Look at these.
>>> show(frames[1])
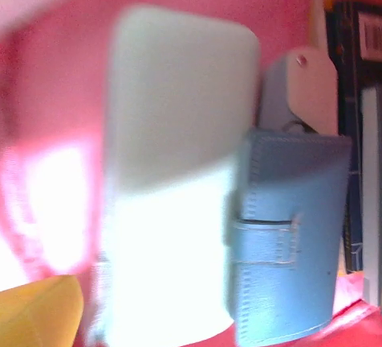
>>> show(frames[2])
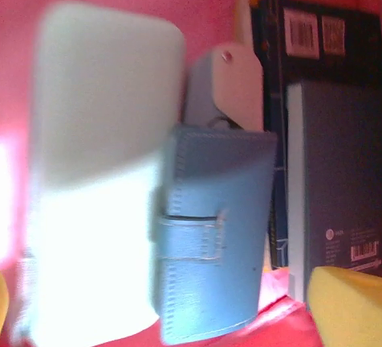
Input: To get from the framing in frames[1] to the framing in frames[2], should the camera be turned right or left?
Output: right
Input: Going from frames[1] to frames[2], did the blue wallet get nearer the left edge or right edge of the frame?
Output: left edge
